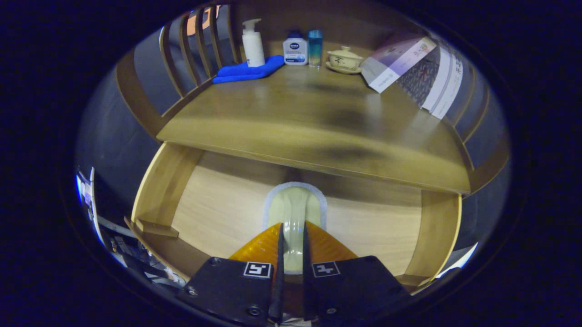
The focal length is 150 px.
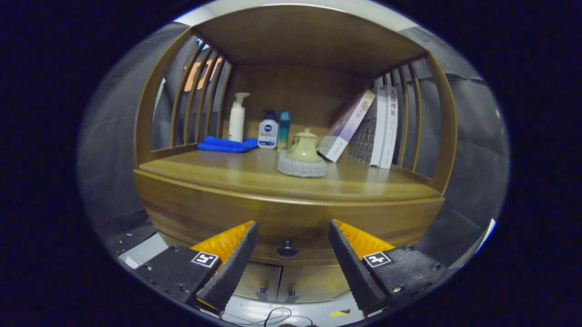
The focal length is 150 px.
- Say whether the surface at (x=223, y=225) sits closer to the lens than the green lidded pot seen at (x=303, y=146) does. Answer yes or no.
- Yes
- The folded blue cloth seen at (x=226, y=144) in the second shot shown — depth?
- 34 centimeters
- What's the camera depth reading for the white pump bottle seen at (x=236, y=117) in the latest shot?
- 39 centimeters
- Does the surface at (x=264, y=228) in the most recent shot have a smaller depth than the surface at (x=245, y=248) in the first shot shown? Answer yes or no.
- No
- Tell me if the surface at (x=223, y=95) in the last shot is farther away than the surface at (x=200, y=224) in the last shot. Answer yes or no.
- Yes
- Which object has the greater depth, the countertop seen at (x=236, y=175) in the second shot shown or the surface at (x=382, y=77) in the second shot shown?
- The surface at (x=382, y=77) in the second shot shown
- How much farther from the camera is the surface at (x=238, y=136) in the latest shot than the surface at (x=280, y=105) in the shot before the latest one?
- 22 centimeters
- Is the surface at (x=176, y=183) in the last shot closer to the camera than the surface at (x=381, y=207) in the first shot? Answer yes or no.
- Yes
